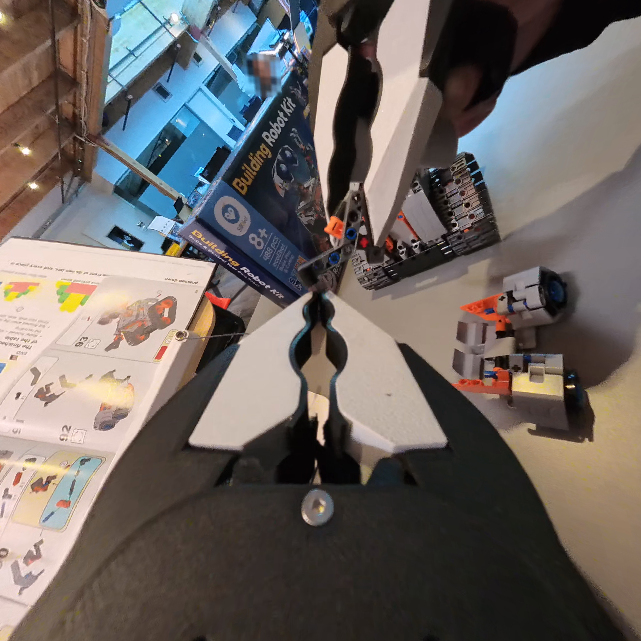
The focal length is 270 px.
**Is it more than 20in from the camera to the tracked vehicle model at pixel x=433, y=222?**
no

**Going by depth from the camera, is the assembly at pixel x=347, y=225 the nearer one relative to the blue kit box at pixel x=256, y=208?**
yes

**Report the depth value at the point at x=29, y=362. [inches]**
10.4in

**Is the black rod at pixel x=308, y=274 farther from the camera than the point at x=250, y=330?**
no

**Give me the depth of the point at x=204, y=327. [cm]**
30.1cm

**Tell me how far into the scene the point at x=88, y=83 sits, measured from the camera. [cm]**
432.7cm

